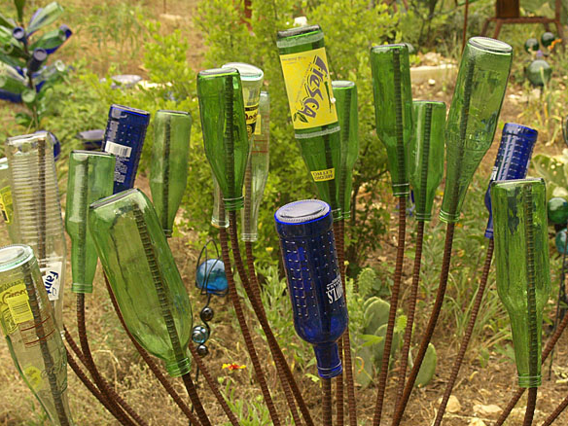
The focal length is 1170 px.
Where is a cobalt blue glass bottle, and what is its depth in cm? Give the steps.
Location: (314, 279)
Edge pixels: (301, 201), (330, 376)
Size in the image = √((330 - 301)² + (376 - 201)²) = 177 px
Actual size ≈ 22.0 cm
Distance = focal length × actual size / size in the image = 1170 × 22.0 / 177 = 145.4 cm
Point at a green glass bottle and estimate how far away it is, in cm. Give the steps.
Location: (523, 267)
Edge pixels: (517, 180), (529, 386)
Size in the image = √((529 - 517)² + (386 - 180)²) = 206 px
Actual size ≈ 26.3 cm
Distance = focal length × actual size / size in the image = 1170 × 26.3 / 206 = 149.4 cm
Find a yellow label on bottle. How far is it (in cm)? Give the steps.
Location: (308, 88)
Edge pixels: (301, 52), (316, 125)
Size in the image = √((316 - 301)² + (125 - 52)²) = 75 px
Actual size ≈ 10.0 cm
Distance = focal length × actual size / size in the image = 1170 × 10.0 / 75 = 156.0 cm
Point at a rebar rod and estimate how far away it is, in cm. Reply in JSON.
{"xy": [388, 348], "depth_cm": 176.7}
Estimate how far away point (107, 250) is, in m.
1.41
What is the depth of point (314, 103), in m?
1.57
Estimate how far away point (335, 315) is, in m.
1.48
